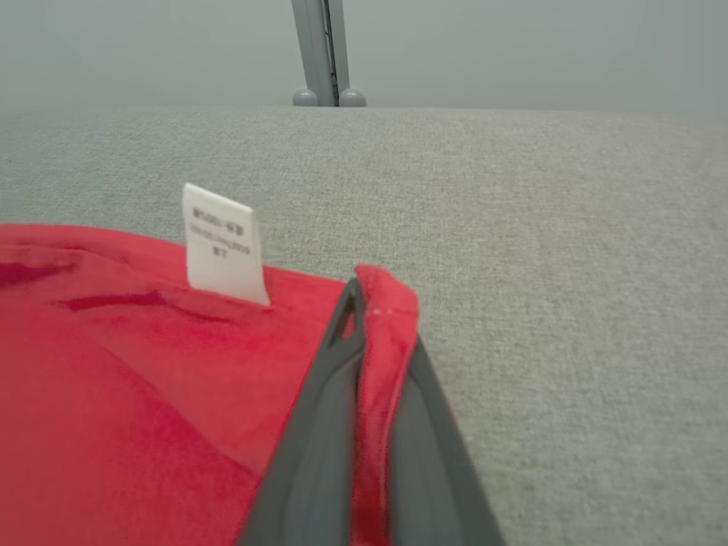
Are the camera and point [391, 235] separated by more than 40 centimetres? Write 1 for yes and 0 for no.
0

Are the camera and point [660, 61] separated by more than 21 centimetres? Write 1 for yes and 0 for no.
1

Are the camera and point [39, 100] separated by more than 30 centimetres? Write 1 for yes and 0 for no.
1

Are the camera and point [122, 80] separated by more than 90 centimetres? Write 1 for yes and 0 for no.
0

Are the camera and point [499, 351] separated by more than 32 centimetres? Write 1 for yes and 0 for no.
0

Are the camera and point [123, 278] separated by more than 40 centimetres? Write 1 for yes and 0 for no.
0

